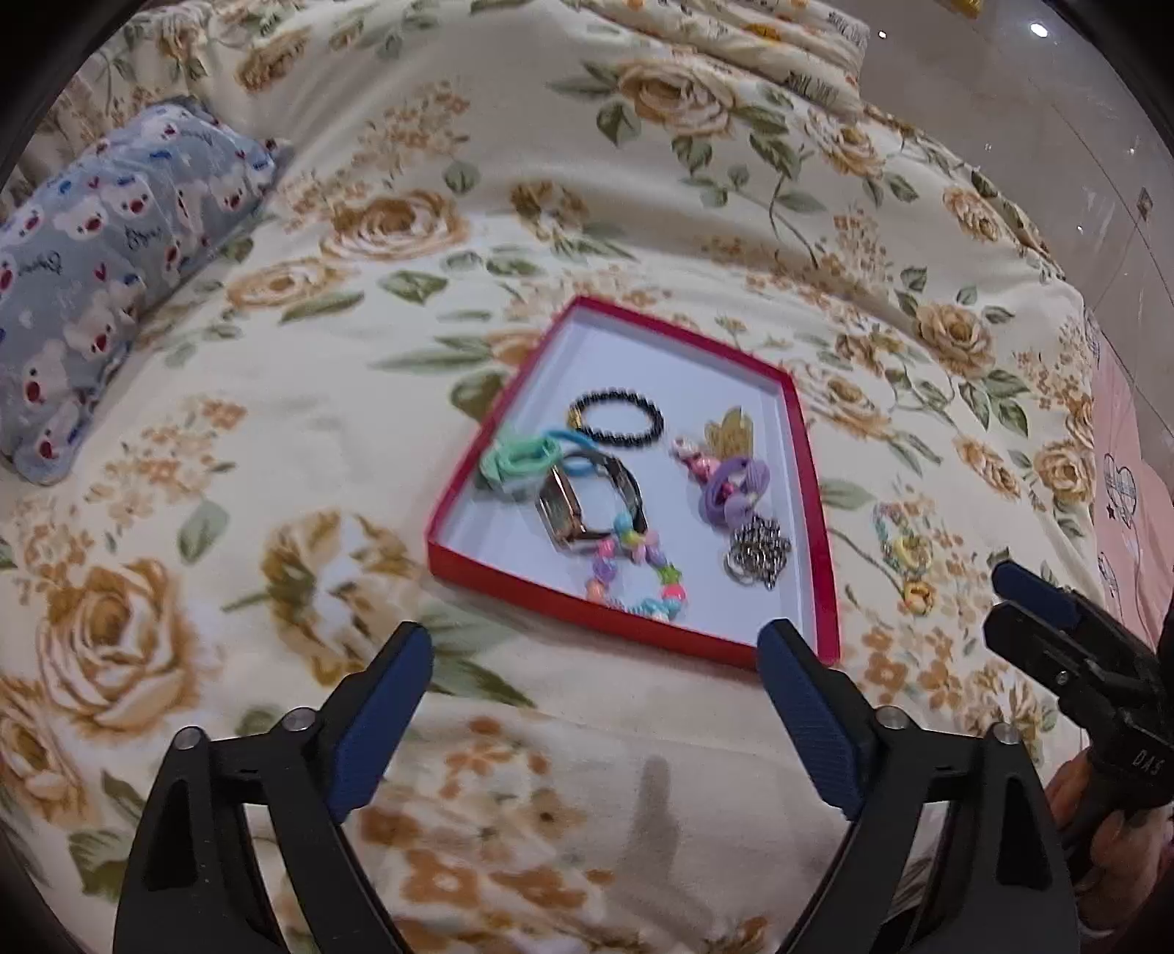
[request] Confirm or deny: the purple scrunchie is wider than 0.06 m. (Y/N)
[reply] N.
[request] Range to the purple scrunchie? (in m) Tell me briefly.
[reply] Maybe 0.263 m.
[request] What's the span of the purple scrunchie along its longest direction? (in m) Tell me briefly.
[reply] About 0.048 m, I think.
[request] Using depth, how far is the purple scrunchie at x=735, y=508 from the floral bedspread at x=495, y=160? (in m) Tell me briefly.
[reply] Around 0.497 m, point to point.
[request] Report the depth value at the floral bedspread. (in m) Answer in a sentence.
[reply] The floral bedspread sits about 0.426 m away.
